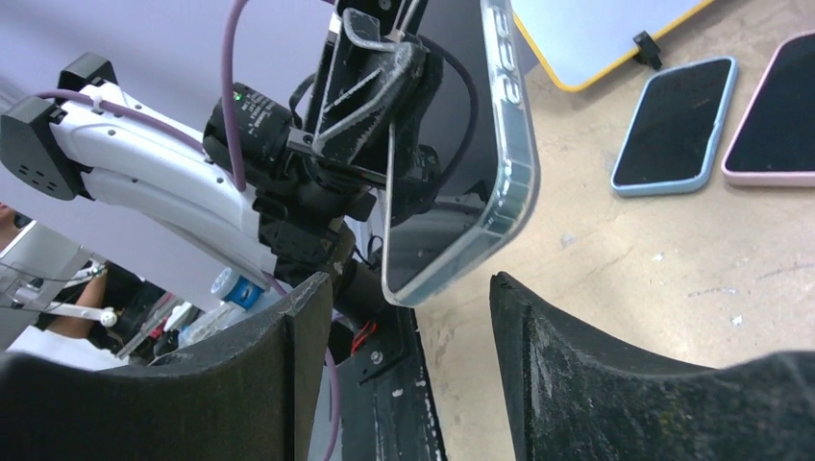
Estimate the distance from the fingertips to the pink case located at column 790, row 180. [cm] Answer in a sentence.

I estimate 28.6 centimeters.

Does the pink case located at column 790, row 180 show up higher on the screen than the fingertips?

Yes.

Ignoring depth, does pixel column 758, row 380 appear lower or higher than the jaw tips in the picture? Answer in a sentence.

In the picture, pixel column 758, row 380 appears lower than the jaw tips.

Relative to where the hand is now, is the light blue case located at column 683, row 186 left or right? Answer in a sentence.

That's right.

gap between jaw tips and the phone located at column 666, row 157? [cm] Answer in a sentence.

The phone located at column 666, row 157 is 30.5 centimeters away.

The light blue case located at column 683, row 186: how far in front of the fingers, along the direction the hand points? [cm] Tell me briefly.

Still 15.4 centimeters.

